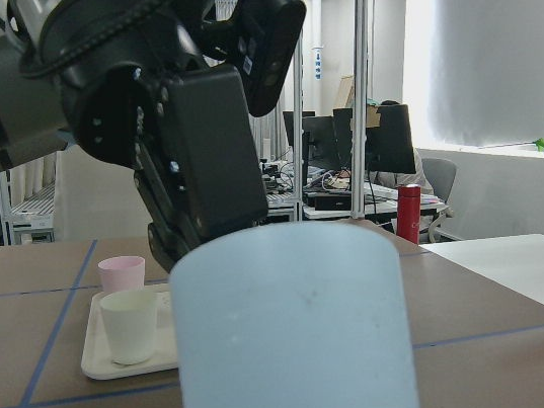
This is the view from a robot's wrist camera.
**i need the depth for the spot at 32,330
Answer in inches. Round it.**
About 29 in from the camera.

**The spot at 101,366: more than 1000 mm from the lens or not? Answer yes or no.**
no

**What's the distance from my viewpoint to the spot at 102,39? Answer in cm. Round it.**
Approximately 22 cm.

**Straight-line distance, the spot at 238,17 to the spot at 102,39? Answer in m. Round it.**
Looks like 0.09 m.

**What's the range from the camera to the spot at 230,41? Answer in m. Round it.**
I'd say 0.29 m.

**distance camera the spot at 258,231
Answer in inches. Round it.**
That's 6 in.

